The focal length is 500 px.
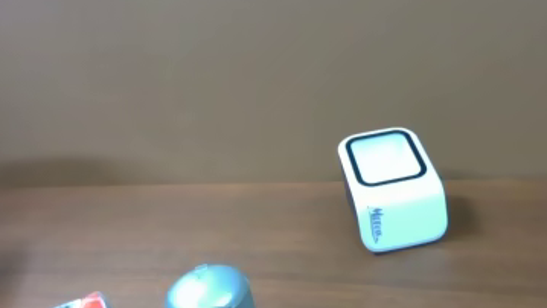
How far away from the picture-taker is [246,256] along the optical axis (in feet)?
1.738

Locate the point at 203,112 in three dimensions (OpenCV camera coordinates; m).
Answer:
(-0.094, -0.057, 0.720)

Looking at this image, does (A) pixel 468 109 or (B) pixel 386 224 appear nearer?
(B) pixel 386 224

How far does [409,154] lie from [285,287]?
0.189m

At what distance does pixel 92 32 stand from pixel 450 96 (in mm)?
495

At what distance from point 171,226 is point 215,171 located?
0.434 feet

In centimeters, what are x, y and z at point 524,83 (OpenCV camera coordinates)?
(28.3, -8.1, 53.0)

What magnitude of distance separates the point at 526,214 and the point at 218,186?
0.427 m

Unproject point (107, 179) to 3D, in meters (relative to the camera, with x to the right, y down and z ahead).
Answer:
(-0.264, 0.043, 0.848)

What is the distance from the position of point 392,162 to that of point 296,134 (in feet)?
0.637

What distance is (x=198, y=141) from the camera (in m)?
0.743

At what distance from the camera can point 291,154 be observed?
2.263ft

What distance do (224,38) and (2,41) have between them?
1.212ft

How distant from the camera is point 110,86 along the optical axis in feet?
2.519

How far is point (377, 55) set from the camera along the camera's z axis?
58.9 cm

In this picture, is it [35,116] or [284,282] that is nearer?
[284,282]

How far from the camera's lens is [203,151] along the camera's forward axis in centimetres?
74.8

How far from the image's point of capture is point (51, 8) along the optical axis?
75.2cm

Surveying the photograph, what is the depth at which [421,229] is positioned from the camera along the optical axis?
18.61 inches

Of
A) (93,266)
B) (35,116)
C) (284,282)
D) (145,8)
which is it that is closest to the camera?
(284,282)

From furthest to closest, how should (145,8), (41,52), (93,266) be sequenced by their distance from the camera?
(41,52), (145,8), (93,266)

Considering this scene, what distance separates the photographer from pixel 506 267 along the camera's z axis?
41.2 cm

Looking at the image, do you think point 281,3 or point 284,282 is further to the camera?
point 281,3
